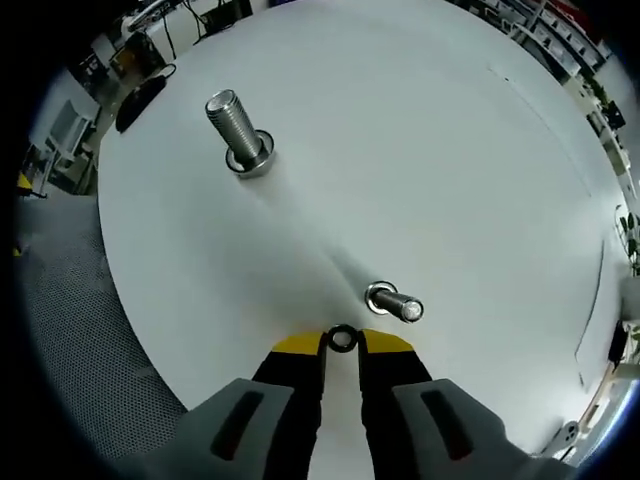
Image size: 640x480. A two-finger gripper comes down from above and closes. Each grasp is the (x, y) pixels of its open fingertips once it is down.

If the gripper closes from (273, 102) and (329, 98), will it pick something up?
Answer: No

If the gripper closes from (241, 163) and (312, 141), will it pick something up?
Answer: No

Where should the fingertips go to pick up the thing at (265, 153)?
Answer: [[211, 154], [268, 115]]

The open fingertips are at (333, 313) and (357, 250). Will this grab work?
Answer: No

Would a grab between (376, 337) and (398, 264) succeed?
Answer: Yes

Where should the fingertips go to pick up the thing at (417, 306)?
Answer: [[373, 331], [402, 270]]

